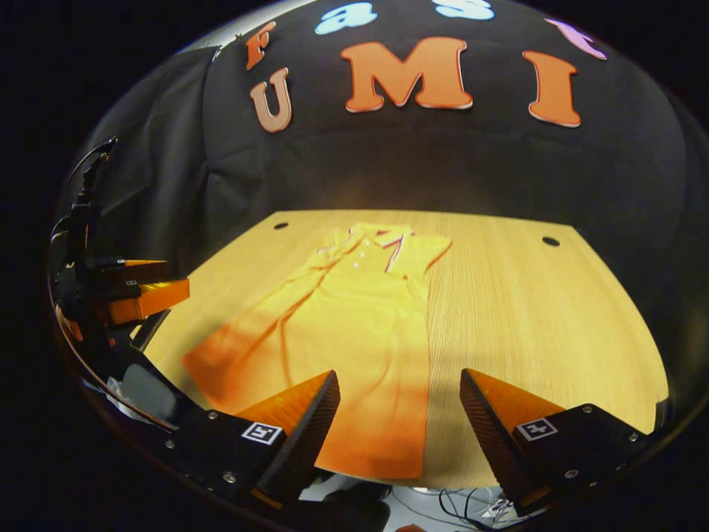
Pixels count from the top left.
Find the distance between point (430, 175) and the camera. Tell me briefly.
Answer: 0.615 meters from the camera.
What is the direct line distance between point (526, 222) and point (424, 372)? Answer in a sentence.
Answer: That's roughly 0.628 meters.
dist point (415, 171) to point (365, 268)? Tell me briefly.
Answer: Best guess: 0.389 meters.
Given point (331, 158) and point (424, 372), return the one closer to the camera. Tell me briefly.
Answer: Point (424, 372).
How far off is point (415, 171) from whoever took this picture? Answer in a sentence.
Answer: It's roughly 0.622 meters from the lens.
the depth at point (526, 222)? Answer in a sentence.
Answer: The depth is 0.575 meters.
